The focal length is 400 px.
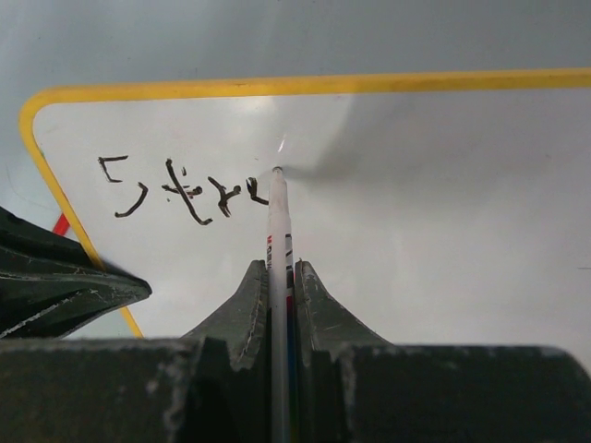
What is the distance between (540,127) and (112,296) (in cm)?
23.6

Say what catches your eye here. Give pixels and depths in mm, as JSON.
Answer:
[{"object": "marker", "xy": [280, 240], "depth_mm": 141}]

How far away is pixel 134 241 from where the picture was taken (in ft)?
0.719

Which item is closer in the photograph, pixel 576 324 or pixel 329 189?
pixel 329 189

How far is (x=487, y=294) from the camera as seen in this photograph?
0.227 m

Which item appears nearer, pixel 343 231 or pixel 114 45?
pixel 343 231

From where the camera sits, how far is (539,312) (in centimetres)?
23.2

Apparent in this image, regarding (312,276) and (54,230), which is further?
(54,230)

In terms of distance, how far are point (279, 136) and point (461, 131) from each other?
7.5cm

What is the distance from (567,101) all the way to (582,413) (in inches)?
6.24

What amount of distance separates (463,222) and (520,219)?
2.6 centimetres

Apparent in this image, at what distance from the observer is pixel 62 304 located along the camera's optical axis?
0.220m

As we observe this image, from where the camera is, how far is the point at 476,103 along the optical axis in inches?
6.19

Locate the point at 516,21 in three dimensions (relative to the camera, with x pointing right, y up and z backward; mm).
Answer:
(210, 190, -381)

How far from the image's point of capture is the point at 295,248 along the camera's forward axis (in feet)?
0.702

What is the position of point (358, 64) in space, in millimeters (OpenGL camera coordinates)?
(61, 152, -386)

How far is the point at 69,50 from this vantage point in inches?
16.42

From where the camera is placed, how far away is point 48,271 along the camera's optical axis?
0.681 feet
